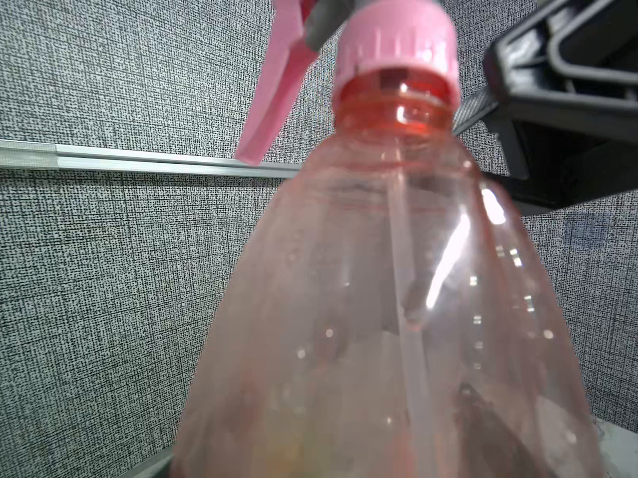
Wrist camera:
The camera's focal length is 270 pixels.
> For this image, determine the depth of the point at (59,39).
About 0.384 meters
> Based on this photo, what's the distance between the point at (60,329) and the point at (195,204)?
About 0.243 meters
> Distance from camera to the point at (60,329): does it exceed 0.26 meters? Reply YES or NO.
YES
